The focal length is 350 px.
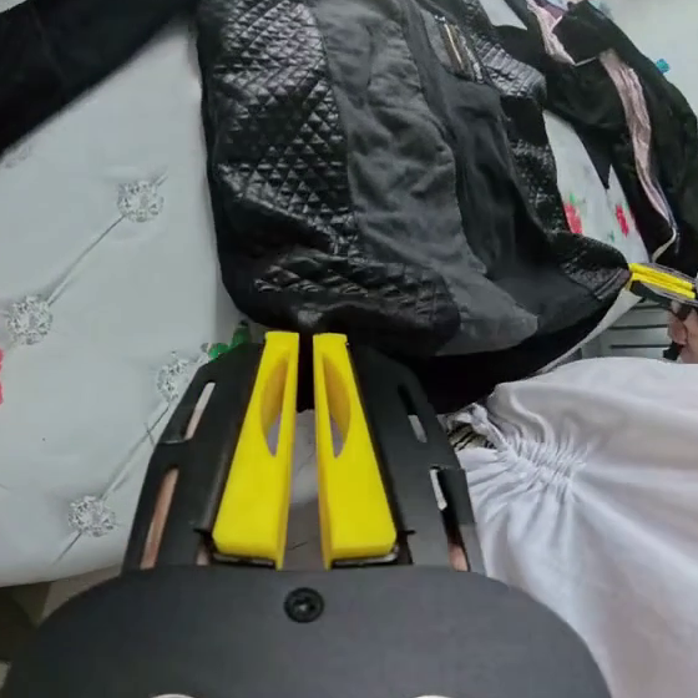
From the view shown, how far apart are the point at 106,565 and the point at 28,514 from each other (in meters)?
0.072

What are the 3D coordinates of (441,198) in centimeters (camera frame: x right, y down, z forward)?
(9.6, -14.9, 32.8)

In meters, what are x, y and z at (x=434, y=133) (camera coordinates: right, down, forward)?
(0.093, -0.219, 0.317)

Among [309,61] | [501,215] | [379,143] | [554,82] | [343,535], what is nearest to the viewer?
[343,535]

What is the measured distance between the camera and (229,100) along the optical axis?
21.3cm

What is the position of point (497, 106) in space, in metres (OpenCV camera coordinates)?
(0.199, -0.304, 0.365)

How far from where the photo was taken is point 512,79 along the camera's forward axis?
1.270ft

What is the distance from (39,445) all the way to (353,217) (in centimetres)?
28.8

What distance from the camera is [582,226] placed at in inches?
20.19

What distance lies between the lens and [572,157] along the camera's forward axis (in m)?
0.524

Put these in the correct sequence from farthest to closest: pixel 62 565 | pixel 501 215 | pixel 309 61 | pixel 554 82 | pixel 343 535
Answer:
pixel 554 82 > pixel 501 215 > pixel 309 61 > pixel 62 565 > pixel 343 535

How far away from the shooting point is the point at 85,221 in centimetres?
19.1

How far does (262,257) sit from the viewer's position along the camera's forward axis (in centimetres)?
22.9

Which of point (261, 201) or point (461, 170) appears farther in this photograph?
point (461, 170)

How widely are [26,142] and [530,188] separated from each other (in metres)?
0.540

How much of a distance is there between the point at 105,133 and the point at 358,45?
258 mm

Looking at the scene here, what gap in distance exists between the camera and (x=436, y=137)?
0.319 m

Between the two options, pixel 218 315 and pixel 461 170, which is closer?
pixel 218 315

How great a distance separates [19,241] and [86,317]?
0.256 ft

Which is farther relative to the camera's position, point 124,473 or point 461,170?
point 461,170

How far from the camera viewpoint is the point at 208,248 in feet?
0.771

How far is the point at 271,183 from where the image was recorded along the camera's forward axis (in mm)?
233

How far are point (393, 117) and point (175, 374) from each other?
301mm
